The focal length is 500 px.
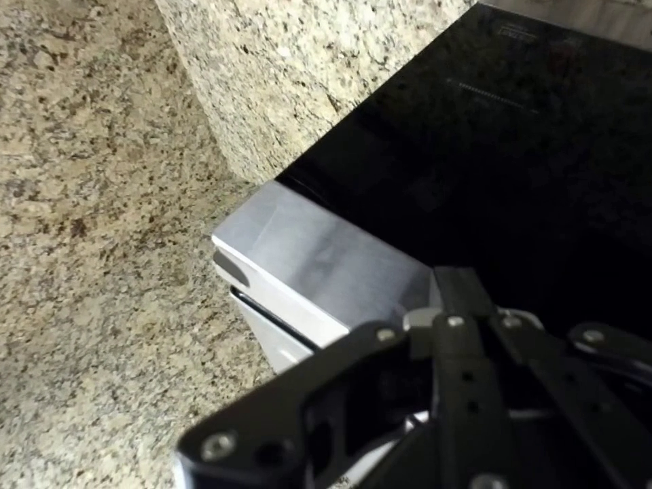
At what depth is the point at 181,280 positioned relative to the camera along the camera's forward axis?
734 millimetres

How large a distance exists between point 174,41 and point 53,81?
0.162 meters

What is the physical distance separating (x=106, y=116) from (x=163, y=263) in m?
0.220

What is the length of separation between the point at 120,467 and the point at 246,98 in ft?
1.541

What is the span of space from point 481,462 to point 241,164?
786mm

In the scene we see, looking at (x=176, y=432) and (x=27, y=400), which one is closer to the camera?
(x=176, y=432)

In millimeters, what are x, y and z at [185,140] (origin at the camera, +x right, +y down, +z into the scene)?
(-212, -157, 773)

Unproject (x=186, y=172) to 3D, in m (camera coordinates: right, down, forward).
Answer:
(-0.218, -0.113, 0.803)

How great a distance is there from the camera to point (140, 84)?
68.0 centimetres

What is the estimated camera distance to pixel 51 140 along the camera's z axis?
2.067ft

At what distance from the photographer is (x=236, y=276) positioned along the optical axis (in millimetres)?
227

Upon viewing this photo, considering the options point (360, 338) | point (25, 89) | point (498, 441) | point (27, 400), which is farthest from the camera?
point (27, 400)

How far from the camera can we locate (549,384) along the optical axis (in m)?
0.093

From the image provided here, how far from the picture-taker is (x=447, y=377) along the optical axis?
3.77 inches

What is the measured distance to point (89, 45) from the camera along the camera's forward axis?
0.613 m

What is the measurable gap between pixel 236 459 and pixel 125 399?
0.607 metres

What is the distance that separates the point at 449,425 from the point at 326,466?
1.29 inches

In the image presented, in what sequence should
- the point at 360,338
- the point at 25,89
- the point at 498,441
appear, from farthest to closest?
the point at 25,89 → the point at 360,338 → the point at 498,441

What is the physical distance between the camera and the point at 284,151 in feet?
2.319

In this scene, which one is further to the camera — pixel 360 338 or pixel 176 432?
pixel 176 432

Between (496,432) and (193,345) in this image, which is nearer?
(496,432)

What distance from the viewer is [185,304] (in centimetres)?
70.3

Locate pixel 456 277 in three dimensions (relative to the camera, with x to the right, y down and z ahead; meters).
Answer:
(0.041, 0.010, 0.155)
